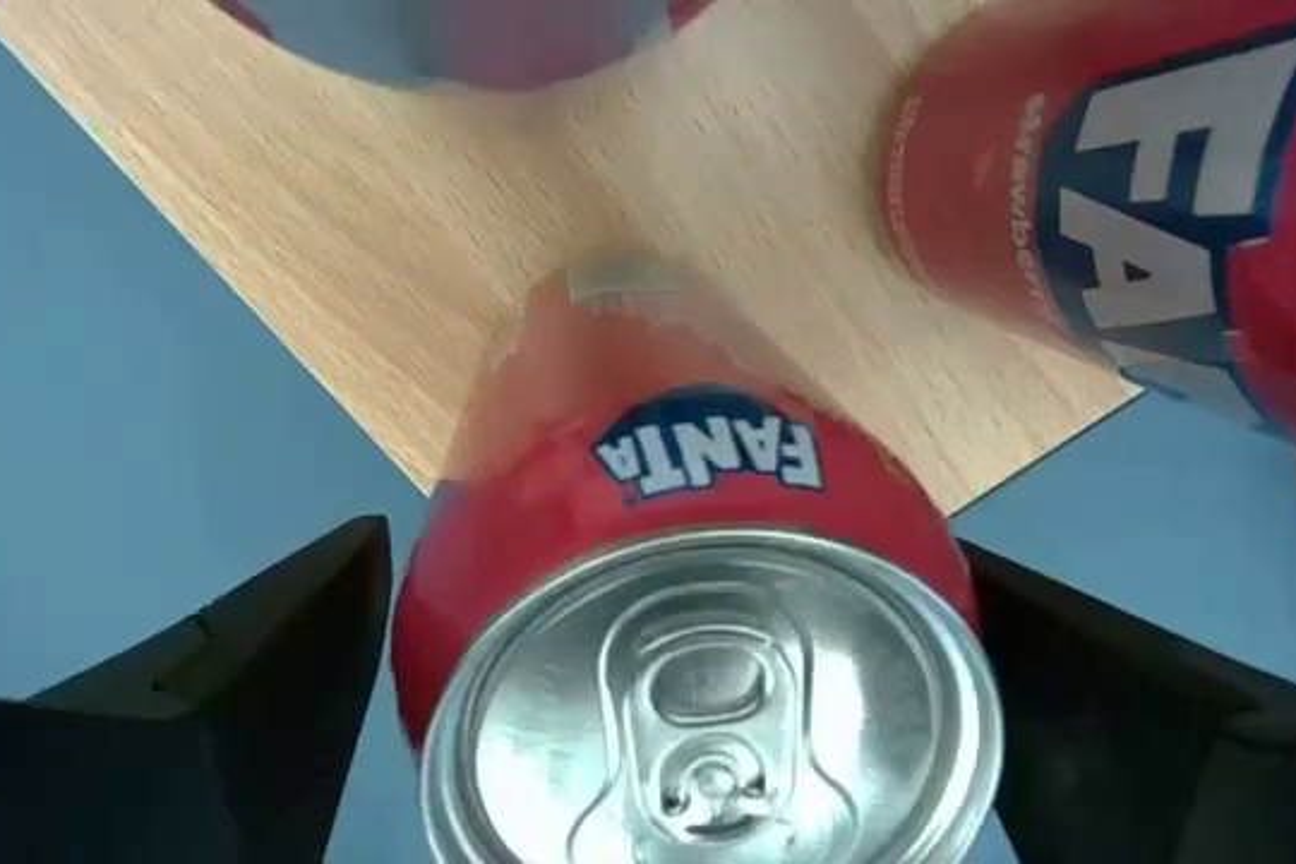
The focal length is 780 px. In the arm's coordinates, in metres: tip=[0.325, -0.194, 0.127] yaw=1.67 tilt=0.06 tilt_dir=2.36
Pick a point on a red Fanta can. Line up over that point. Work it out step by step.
Red Fanta can: at (704, 649)
Spot straight below the gripper: (667, 568)
Gap right in the picture ≈ -0.002 m
Gap up in the picture ≈ 0.010 m, ignoring height (the point only appears below the landing spot because of the viewpoint)
Picture right, in the arm's axes = (cos(yaw), sin(yaw)) = (cos(1.67), sin(1.67)) = (-0.099, 0.995)
Picture up, in the arm's axes = (-sin(yaw), cos(yaw)) = (-0.995, -0.099)
Move = gap right × picture right + gap up × picture up = -0.002 × (-0.099, 0.995) + 0.010 × (-0.995, -0.099) = (-0.010, -0.003) m
Goal = tip + move = (0.325, -0.194) + (-0.010, -0.003) = (0.315, -0.197) m
Length of the move = √((-0.010)² + (-0.003)²) = 0.010 m
Already lined up (within 0.02 m)? 0.010 < 0.02, so yes
